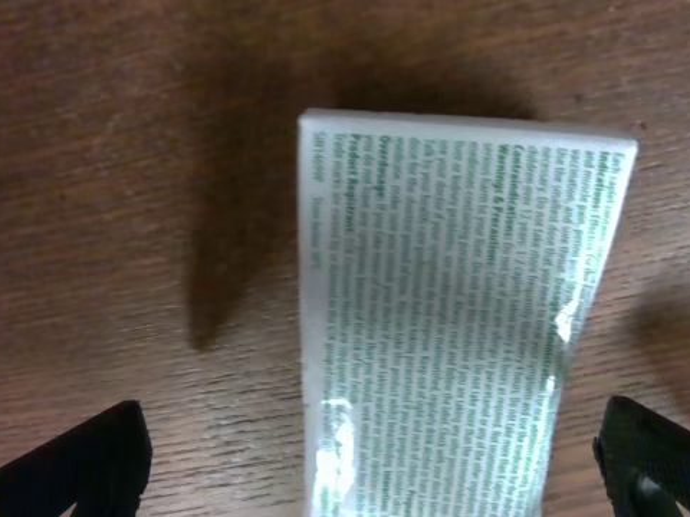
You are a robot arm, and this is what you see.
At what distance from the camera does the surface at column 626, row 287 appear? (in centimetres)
10.3
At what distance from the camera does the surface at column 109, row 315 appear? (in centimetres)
11.7
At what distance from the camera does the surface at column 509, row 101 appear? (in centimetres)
9.4
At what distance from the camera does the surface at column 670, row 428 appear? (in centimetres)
7.3
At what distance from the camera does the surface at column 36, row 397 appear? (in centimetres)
12.5
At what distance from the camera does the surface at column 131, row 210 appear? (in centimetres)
10.9
